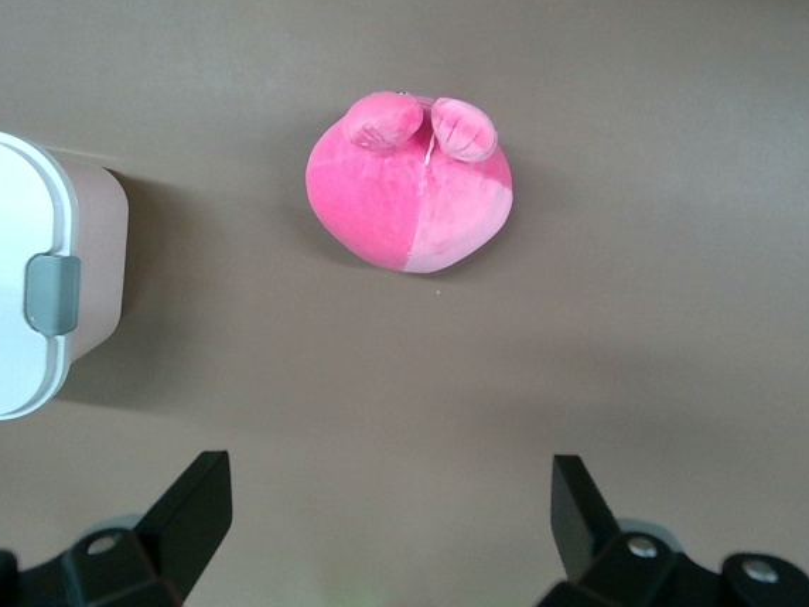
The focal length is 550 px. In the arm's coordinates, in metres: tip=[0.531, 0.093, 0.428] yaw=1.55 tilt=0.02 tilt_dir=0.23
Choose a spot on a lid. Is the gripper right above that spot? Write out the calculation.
Lid: at (28, 266)
Spot straight below the gripper: (417, 270)
Error right in the image ≈ -0.302 m
Error up in the image ≈ 0.030 m
Image right, in the arm's axes = (cos(yaw), sin(yaw)) = (cos(1.55), sin(1.55)) = (0.021, 1.000)
Image up, in the arm's axes = (-sin(yaw), cos(yaw)) = (-1.000, 0.021)
Move = error right × image right + error up × image up = -0.302 × (0.021, 1.000) + 0.030 × (-1.000, 0.021) = (-0.036, -0.301) m
Target = tip + move = (0.531, 0.093) + (-0.036, -0.301) = (0.495, -0.208) m
Length of the move = √((-0.036)² + (-0.301)²) = 0.303 m
Lined up (within 0.02 m)? 0.303 ≥ 0.02, so no
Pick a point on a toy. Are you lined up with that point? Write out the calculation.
Toy: at (409, 176)
Spot straight below the gripper: (417, 270)
Error right in the image ≈ -0.003 m
Error up in the image ≈ 0.096 m
Image right, in the arm's axes = (cos(yaw), sin(yaw)) = (cos(1.55), sin(1.55)) = (0.021, 1.000)
Image up, in the arm's axes = (-sin(yaw), cos(yaw)) = (-1.000, 0.021)
Move = error right × image right + error up × image up = -0.003 × (0.021, 1.000) + 0.096 × (-1.000, 0.021) = (-0.096, -0.001) m
Target = tip + move = (0.531, 0.093) + (-0.096, -0.001) = (0.435, 0.092) m
Length of the move = √((-0.096)² + (-0.001)²) = 0.096 m
Lined up (within 0.02 m)? 0.096 ≥ 0.02, so no
